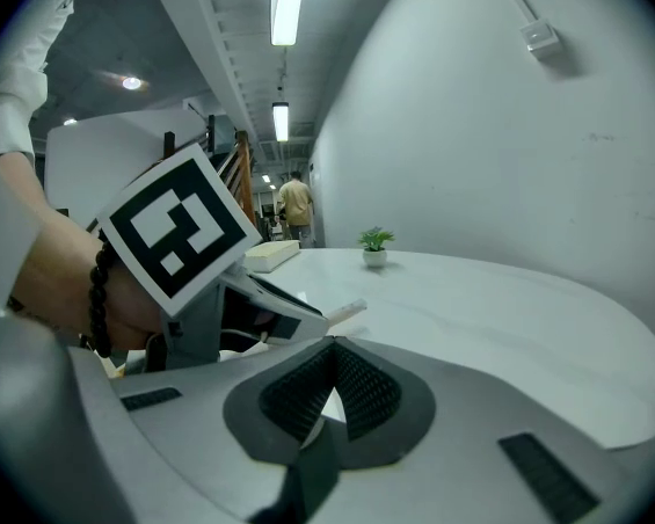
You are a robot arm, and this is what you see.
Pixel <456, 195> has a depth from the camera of 51.0 centimeters.
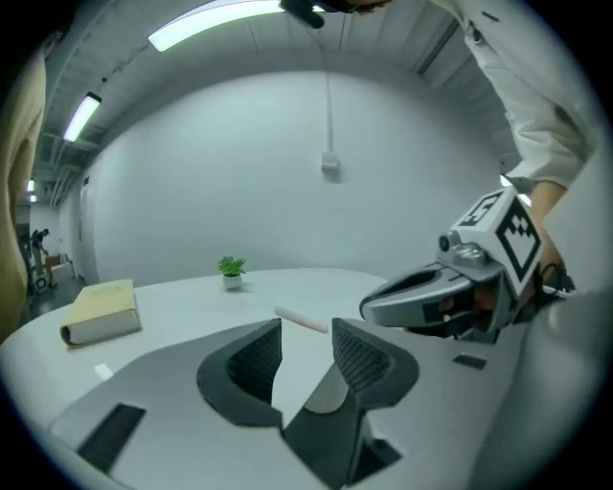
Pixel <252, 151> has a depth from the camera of 73.8 centimeters.
